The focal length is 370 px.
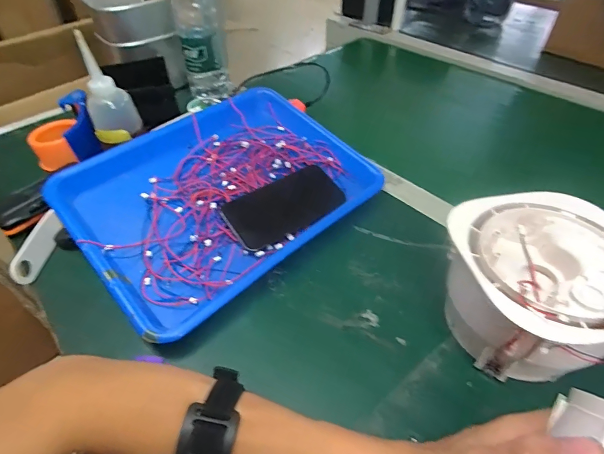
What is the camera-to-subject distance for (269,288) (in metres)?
0.383

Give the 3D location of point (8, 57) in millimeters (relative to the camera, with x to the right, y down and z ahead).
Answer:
(-735, -424, 904)

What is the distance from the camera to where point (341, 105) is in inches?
43.61

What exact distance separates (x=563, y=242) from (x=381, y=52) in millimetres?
810

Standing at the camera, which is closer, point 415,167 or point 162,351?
point 162,351

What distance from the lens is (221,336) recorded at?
35.1 centimetres

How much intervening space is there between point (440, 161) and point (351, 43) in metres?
0.500

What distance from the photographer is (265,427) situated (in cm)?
24.7

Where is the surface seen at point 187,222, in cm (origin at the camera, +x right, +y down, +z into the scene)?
(-12.9, -0.5, 41.4)

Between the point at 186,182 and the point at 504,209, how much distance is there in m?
0.342

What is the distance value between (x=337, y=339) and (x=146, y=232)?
0.237m

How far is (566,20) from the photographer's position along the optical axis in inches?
28.73

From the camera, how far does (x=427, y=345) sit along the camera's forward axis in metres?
0.343

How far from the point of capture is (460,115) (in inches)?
44.61

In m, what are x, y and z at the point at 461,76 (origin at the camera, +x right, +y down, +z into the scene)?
(0.455, -0.430, 1.082)

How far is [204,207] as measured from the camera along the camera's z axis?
43.0 cm

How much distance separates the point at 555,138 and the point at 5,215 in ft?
3.807

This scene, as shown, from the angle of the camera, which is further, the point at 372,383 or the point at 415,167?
the point at 415,167

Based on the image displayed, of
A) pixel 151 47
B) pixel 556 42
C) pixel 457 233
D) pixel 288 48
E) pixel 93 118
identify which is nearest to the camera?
pixel 457 233

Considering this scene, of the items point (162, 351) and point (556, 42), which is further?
point (556, 42)

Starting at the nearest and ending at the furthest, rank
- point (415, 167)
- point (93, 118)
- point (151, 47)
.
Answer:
point (93, 118), point (151, 47), point (415, 167)

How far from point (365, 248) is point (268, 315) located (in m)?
0.134

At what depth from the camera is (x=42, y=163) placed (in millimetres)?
513
